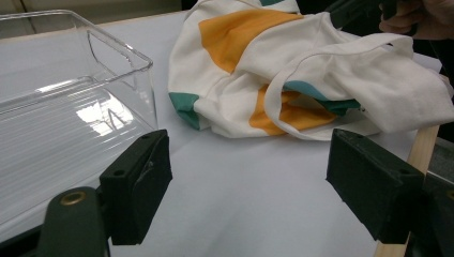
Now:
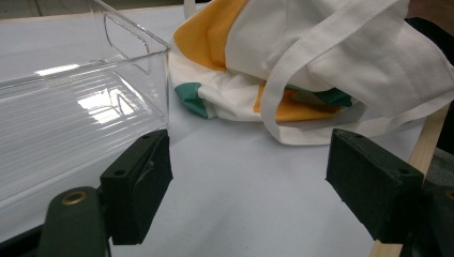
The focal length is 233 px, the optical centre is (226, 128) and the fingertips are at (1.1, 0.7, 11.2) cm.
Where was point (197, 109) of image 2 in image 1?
[190, 120]
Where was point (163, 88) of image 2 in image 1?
[151, 103]
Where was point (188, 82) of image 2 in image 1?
[183, 93]
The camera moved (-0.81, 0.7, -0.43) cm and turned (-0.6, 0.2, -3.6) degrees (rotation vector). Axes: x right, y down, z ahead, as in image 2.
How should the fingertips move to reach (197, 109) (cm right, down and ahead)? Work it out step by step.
Match in image 1: (190, 120)
Lens distortion: small
Without the rotation = (190, 120) rotated by (0.6, -0.2, 3.6) degrees = (190, 115)
Disparity in x = 190 − 197 = -7 px, too small to triangulate
Estimated depth ≈ 23.6 cm
Right of the camera = (x − centre x) × depth ÷ focal length = (197 − 226) × 23.6 ÷ 233 = -2.9 cm
Down from the camera = (y − centre y) × depth ÷ focal length = (109 − 128) × 23.6 ÷ 233 = -1.9 cm
Offset = (right, down, depth) − fingertips = (-2.9, -1.9, 23.6) − (1.1, 0.7, 11.2) = (-4.0, -2.6, 12.4) cm
Between the fingers? no
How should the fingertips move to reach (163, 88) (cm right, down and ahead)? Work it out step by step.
Match in image 1: (151, 103)
Lens distortion: small
Without the rotation = (151, 103) rotated by (0.6, -0.2, 3.6) degrees = (152, 96)
Disparity in x = 152 − 163 = -11 px
Pixels from centre = 152 − 226 = -74 px
Depth = (focal length × move right − pixels from centre × move ahead) ÷ disparity = (233 × (-0.81) − (-74) × (-0.43)) ÷ (-11) = (-188.73 − 31.82) ÷ (-11) = -220.55 ÷ (-11) = 20.1 cm
Right of the camera = (x − centre x) × depth ÷ focal length = (163 − 226) × 20.1 ÷ 233 = -5.4 cm
Down from the camera = (y − centre y) × depth ÷ focal length = (88 − 128) × 20.1 ÷ 233 = -3.5 cm
Offset = (right, down, depth) − fingertips = (-5.4, -3.5, 20.1) − (1.1, 0.7, 11.2) = (-6.5, -4.2, 8.9) cm
Between the fingers? no
